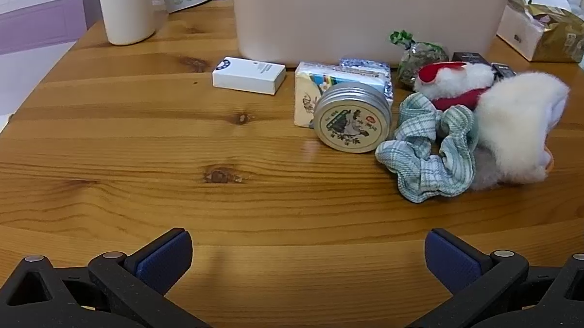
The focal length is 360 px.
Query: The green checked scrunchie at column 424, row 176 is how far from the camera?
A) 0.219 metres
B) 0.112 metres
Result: A) 0.219 metres
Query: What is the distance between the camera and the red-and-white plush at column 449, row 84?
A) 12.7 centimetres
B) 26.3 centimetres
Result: B) 26.3 centimetres
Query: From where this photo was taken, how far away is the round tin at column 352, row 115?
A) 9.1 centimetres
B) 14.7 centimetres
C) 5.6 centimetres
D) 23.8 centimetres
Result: D) 23.8 centimetres
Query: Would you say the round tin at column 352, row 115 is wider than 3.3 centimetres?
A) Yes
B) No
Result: A) Yes
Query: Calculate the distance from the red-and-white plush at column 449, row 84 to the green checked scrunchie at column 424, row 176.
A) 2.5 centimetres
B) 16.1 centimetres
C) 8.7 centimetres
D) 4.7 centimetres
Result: C) 8.7 centimetres
